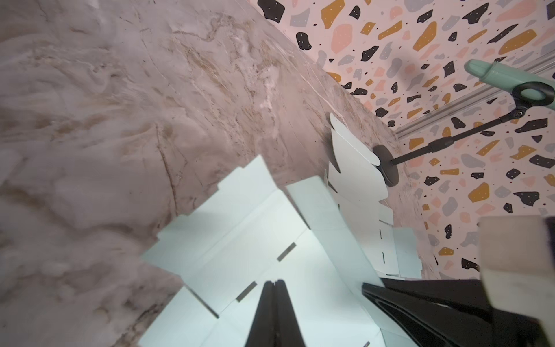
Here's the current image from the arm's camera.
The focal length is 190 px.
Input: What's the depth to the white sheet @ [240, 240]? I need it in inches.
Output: 6.2
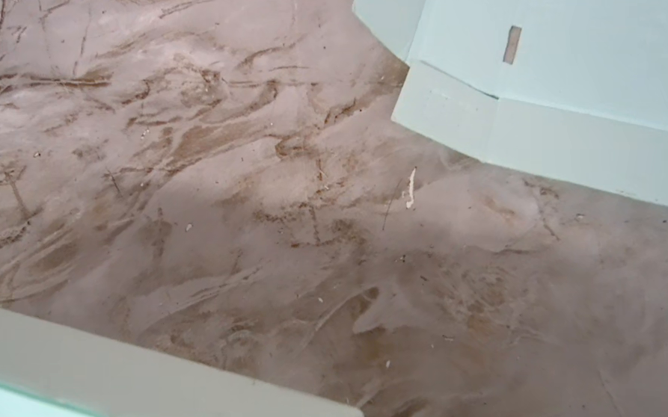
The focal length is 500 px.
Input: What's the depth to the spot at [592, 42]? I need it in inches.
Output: 9.9
